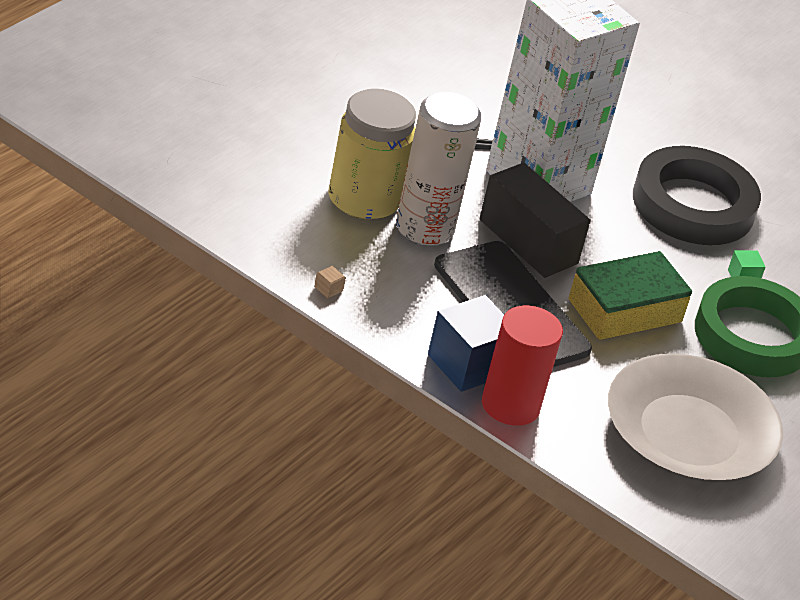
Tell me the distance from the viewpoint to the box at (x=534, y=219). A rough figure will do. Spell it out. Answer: Six feet.
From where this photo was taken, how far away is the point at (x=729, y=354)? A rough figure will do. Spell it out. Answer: Six feet.
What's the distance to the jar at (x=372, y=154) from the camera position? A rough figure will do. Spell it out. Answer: Six feet.
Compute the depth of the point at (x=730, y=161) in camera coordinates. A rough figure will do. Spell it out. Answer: Seven feet.
